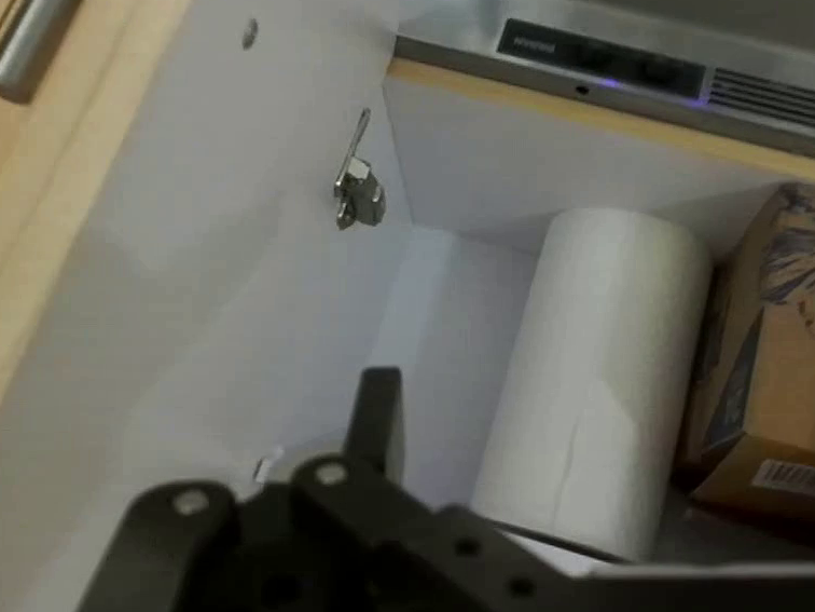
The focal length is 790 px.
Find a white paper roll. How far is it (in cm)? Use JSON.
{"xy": [584, 426], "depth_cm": 65.1}
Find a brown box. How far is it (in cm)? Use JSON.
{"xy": [786, 300], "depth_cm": 55.0}
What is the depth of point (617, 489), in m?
0.644
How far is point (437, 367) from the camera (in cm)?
79.0
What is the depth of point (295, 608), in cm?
11.5
